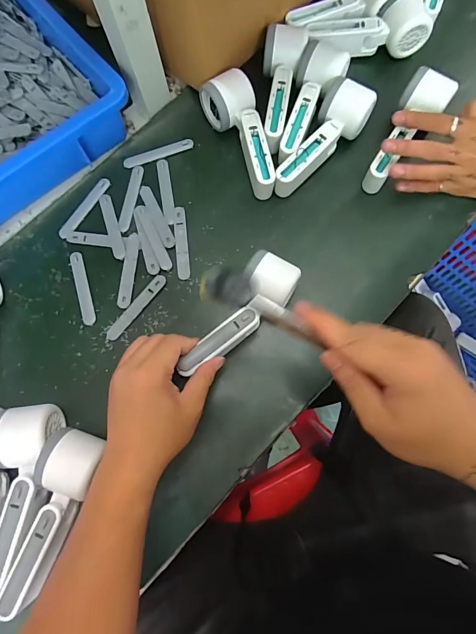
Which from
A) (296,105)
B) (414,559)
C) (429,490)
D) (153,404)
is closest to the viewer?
(153,404)

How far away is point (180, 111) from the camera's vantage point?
0.50m

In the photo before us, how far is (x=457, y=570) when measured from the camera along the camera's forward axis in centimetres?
37.2

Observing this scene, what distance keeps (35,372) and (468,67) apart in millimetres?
701

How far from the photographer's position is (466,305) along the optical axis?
1.08 meters

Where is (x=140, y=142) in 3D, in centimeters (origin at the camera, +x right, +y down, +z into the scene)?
(-13.2, -23.7, 49.9)

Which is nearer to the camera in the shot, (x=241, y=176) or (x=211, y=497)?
(x=211, y=497)

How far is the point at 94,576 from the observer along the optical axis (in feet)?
0.94

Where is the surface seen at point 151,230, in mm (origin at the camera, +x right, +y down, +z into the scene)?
(-109, -109, 465)

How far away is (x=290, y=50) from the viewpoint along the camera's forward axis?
473 mm

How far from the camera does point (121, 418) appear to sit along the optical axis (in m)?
0.33

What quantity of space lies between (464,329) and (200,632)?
1094 mm

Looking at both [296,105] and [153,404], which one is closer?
[153,404]

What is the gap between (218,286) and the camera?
17.67 inches

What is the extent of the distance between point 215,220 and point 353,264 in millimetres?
180

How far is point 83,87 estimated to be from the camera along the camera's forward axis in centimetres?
49.1

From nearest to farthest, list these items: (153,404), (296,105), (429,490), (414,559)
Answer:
(153,404) < (414,559) < (429,490) < (296,105)

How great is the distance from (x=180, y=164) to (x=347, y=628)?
0.53 meters

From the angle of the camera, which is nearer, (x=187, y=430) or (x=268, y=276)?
(x=187, y=430)

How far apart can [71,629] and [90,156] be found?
0.49 metres

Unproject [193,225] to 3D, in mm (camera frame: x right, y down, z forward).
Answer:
(-57, -116, 467)

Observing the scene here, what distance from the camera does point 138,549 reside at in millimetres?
308

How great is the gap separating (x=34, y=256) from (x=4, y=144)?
0.518ft
